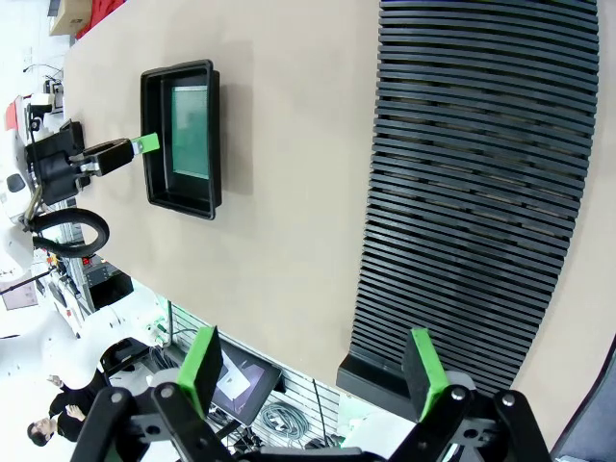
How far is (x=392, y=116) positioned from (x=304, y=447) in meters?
0.819

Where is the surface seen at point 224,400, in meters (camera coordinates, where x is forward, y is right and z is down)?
(0.722, -0.192, 0.371)

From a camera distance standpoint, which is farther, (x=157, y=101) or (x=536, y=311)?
(x=157, y=101)

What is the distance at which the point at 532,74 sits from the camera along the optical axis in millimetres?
188

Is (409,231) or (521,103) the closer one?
(521,103)

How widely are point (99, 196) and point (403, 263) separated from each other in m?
0.743

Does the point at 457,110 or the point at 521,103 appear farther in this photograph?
the point at 457,110

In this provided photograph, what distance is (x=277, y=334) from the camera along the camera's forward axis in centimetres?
47.7

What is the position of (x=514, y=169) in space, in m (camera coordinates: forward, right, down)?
(0.222, 0.154, -0.053)

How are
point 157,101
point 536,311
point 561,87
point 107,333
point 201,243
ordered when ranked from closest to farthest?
point 561,87
point 536,311
point 157,101
point 201,243
point 107,333

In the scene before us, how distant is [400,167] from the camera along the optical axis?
27.7cm

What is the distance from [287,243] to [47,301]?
3100 millimetres

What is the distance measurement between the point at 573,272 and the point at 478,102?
16.0cm

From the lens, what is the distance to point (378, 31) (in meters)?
0.246

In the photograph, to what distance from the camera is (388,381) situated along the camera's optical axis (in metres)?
0.336

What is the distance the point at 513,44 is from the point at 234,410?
0.795 meters

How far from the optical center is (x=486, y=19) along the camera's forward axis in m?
0.193

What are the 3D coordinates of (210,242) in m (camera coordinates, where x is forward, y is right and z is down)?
(0.502, -0.146, 0.003)

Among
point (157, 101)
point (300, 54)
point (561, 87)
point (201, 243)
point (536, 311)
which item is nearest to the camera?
point (561, 87)

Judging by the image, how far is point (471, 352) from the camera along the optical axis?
28.5cm

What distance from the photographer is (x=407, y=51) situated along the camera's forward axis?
239 millimetres

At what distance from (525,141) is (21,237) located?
55.6 cm

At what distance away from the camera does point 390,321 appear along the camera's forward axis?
329 mm
